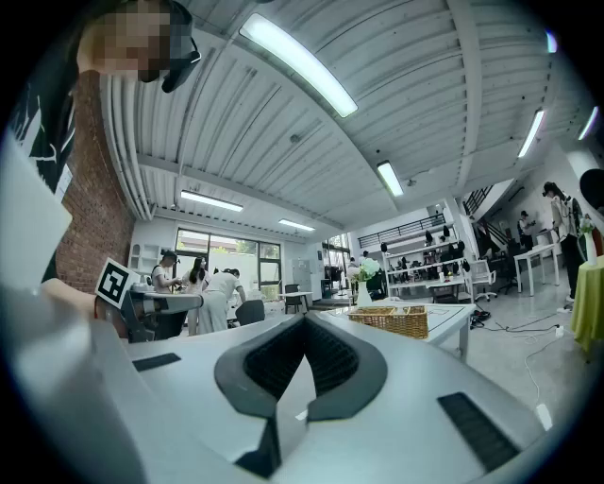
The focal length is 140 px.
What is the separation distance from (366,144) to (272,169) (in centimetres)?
162.2

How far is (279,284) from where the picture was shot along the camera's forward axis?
17.083ft

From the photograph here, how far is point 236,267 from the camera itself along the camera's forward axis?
431.1 centimetres

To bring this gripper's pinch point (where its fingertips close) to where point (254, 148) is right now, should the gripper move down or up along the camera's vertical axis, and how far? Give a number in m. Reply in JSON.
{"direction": "up", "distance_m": 1.468}

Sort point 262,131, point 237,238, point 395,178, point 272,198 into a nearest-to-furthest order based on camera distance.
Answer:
point 262,131, point 395,178, point 272,198, point 237,238

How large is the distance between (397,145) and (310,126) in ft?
4.821

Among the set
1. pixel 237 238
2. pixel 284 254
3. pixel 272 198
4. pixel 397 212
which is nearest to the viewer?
pixel 272 198

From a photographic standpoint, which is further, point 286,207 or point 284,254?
point 284,254

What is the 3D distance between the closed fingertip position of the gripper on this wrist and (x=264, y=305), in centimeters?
452.1

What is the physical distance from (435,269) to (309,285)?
4082mm

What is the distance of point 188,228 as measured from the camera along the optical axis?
134.63 inches

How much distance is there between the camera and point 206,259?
368.4 centimetres

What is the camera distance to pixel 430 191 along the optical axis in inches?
116.85

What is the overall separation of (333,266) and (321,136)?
4.760 m

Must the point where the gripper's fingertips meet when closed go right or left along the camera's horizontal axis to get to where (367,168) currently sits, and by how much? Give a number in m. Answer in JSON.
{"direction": "right", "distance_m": 1.071}

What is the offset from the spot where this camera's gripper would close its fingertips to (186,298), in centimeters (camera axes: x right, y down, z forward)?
(-20.1, 4.3, 9.0)

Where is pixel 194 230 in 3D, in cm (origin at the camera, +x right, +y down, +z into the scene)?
(-325.6, -39.2, 357.3)

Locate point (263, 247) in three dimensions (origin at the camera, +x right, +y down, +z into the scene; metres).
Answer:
(-1.535, 0.140, 5.147)

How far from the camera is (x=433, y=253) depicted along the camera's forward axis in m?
2.765

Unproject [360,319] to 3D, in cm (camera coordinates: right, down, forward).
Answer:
(22.9, 31.4, 52.0)

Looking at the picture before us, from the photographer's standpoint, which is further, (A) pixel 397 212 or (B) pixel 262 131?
(A) pixel 397 212

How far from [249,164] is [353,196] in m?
2.417

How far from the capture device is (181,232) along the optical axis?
3346 millimetres

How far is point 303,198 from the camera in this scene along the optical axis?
324.7 cm

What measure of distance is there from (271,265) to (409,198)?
5.004 m

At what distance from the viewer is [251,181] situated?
2.511 metres

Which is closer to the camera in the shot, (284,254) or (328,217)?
(328,217)
